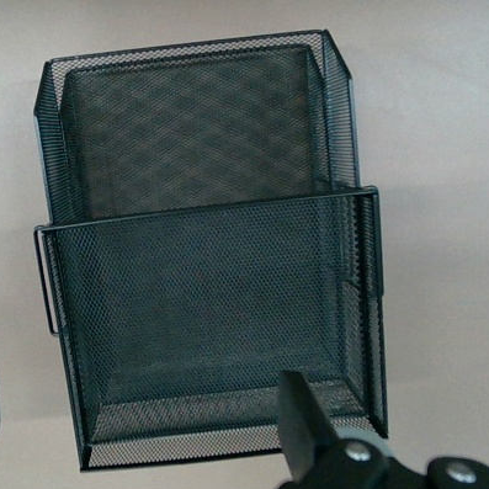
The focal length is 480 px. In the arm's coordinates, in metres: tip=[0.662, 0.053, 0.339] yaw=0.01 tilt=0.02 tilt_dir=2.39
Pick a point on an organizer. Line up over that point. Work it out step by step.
Organizer: pixel (208, 246)
Going straight down, the gripper lands at: (164, 233)
Offset right in the image ≈ 0.045 m
Offset up in the image ≈ -0.013 m
Image right, in the arm's axes = (cos(yaw), sin(yaw)) = (cos(0.01), sin(0.01)) = (1.000, 0.010)
Image up, in the arm's axes = (-sin(yaw), cos(yaw)) = (-0.010, 1.000)
Move = offset right · image right + offset up · image up = 0.045 · (1.000, 0.010) + (-0.013) · (-0.010, 1.000) = (0.045, -0.013) m
New position = tip + move = (0.662, 0.053) + (0.045, -0.013) = (0.707, 0.040) m
Length of the move = √(0.045² + (-0.013)²) = 0.047 m
Lined up before moving (within 0.02 m)? 0.047 ≥ 0.02, so no
